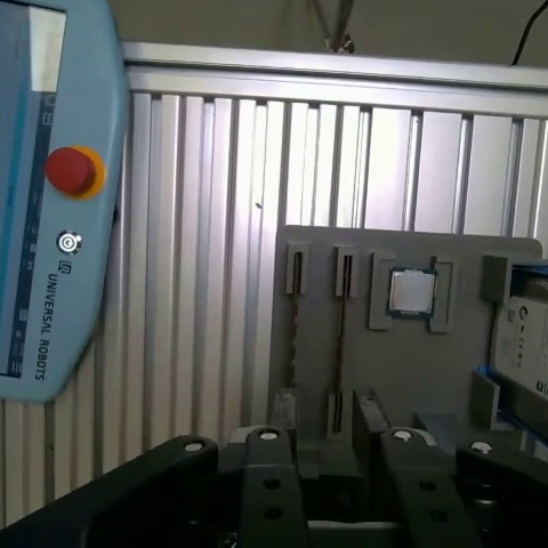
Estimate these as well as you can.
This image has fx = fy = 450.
Grasp planning: width of the square silver processor chip? (in millimetres)
32 mm
Compute the depth of the square silver processor chip in camera coordinates.
A: 1202 mm
B: 637 mm
C: 338 mm
D: 179 mm
C
